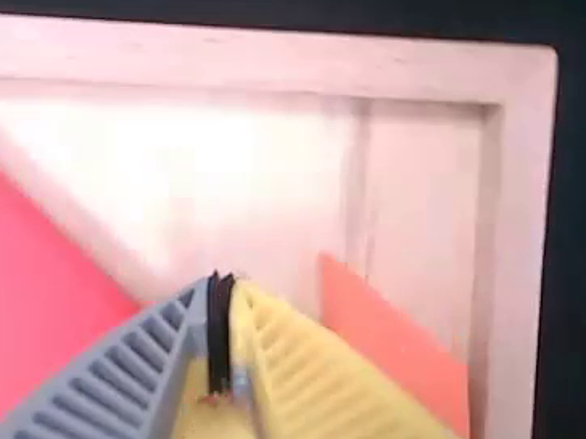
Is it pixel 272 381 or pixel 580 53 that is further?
pixel 580 53

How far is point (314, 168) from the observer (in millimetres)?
135

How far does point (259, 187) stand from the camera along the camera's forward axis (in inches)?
5.22

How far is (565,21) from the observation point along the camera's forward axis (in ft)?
0.472

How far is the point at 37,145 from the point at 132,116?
0.017 meters

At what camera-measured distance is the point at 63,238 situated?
0.125 meters

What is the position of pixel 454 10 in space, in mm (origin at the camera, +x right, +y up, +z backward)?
(30, 39, -138)

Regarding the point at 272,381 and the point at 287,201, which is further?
the point at 287,201

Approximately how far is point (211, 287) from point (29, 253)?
0.031 m

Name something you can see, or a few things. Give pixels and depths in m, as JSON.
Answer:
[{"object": "wooden tray", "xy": [193, 53], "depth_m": 0.125}]

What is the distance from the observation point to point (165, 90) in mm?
126

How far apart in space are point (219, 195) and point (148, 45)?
0.029 m

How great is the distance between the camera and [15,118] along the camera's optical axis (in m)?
0.121

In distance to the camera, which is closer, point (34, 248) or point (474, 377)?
point (34, 248)

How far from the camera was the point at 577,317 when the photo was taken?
0.497 feet

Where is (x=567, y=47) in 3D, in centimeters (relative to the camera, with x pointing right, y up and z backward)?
(5.3, 3.4, -14.5)

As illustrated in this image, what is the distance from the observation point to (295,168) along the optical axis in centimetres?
13.4

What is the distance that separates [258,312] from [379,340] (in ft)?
0.105
